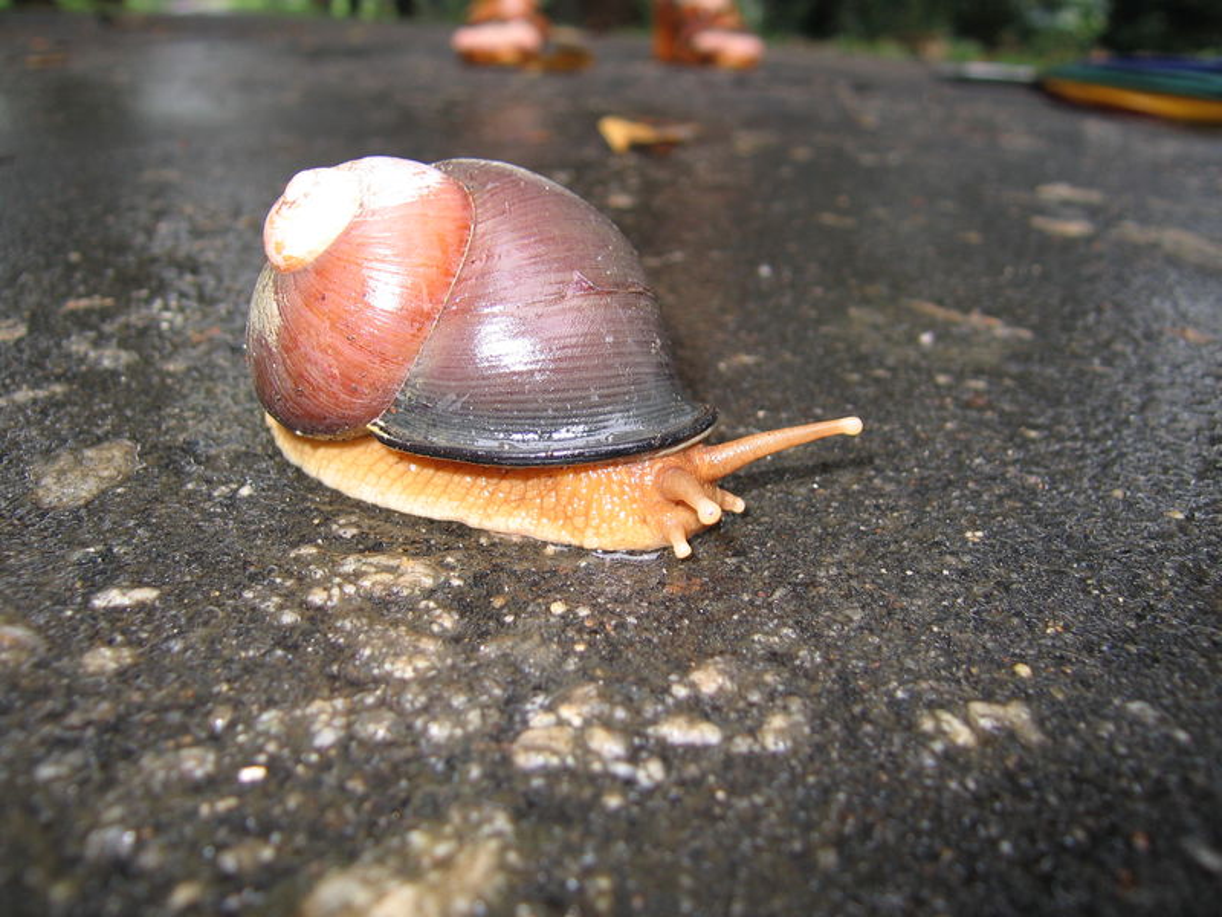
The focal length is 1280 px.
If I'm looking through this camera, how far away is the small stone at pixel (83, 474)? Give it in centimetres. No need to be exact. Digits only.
14

